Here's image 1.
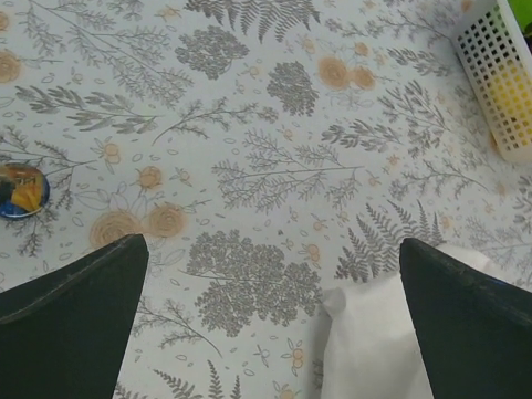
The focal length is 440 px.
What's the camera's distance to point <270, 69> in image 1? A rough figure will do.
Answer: Point <270, 69> in image 1 sits about 0.44 meters away.
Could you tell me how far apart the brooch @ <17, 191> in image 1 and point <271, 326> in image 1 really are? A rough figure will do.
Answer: Around 0.23 meters, point to point.
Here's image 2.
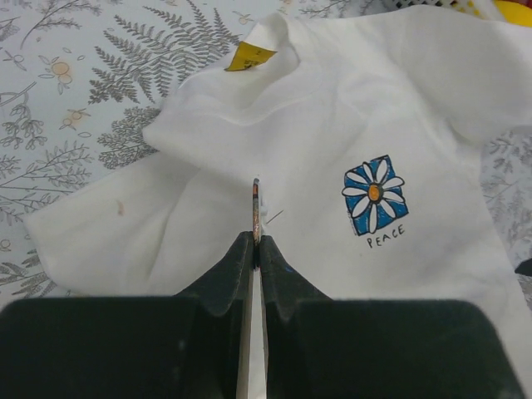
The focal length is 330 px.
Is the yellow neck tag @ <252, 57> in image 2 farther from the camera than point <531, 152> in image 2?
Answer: no
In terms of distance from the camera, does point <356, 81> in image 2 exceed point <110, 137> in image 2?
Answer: yes
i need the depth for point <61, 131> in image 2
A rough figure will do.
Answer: Maybe 0.26 meters.
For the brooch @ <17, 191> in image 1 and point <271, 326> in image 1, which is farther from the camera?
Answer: The farther one is point <271, 326> in image 1.
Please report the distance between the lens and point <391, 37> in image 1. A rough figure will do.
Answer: It's 0.53 meters away.
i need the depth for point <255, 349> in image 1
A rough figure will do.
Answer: Looks like 0.37 meters.
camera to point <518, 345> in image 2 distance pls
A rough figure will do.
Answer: Roughly 0.37 meters from the viewpoint.
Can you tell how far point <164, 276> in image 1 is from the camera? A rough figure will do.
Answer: That's 0.35 meters.
